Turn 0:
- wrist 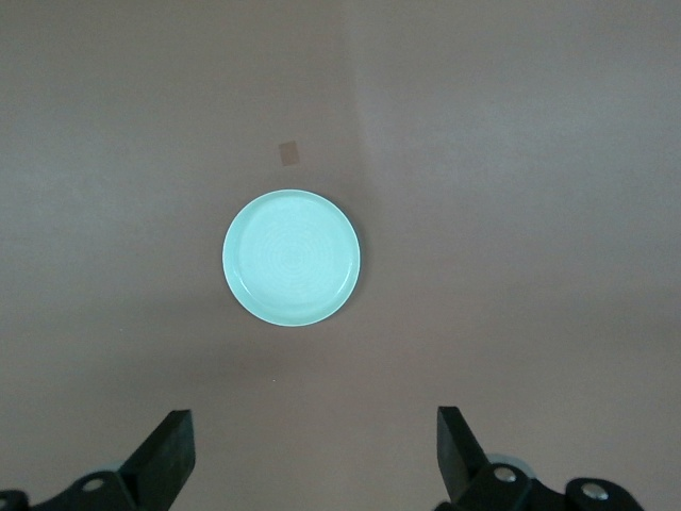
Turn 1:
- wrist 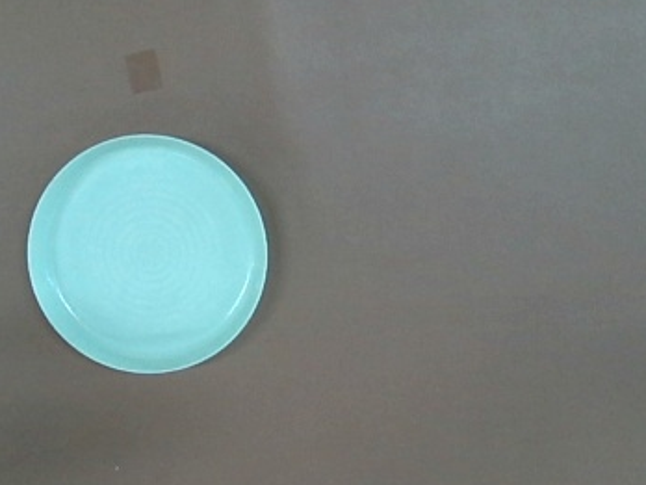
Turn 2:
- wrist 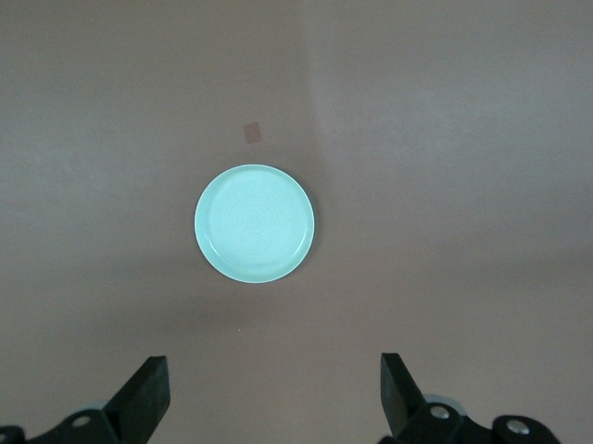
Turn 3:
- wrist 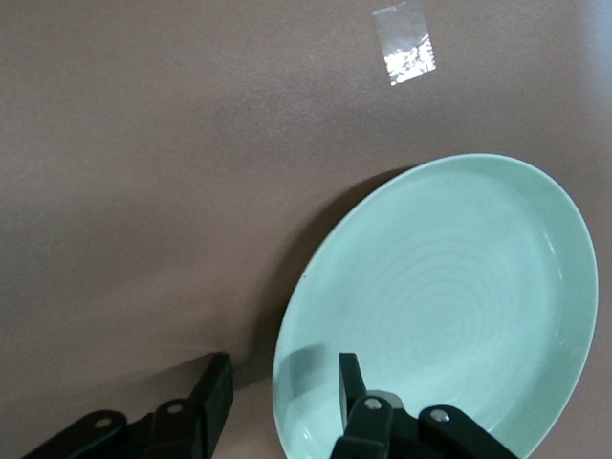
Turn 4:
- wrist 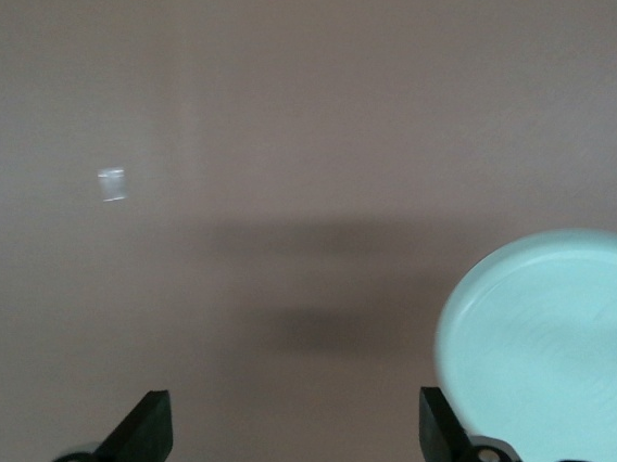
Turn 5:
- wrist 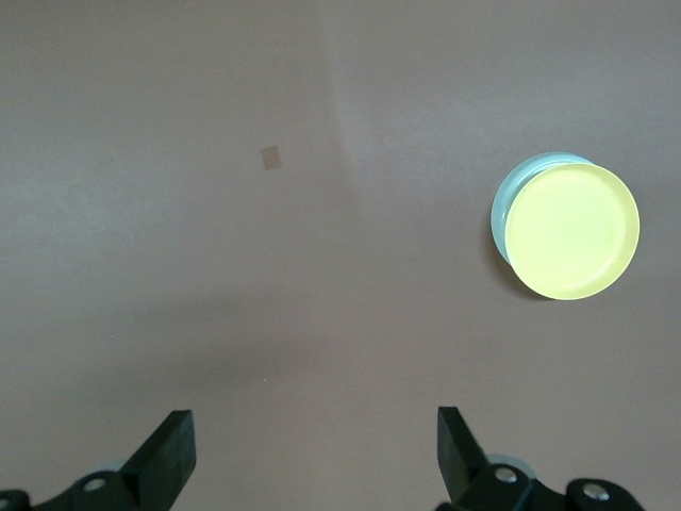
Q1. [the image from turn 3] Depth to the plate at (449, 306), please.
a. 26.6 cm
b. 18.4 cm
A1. b.

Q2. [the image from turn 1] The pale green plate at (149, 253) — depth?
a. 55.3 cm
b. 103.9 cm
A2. a.

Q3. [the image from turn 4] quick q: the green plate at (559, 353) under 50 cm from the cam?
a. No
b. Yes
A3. b.

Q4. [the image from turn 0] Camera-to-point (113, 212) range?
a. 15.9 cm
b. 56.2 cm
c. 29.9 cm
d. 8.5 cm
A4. b.

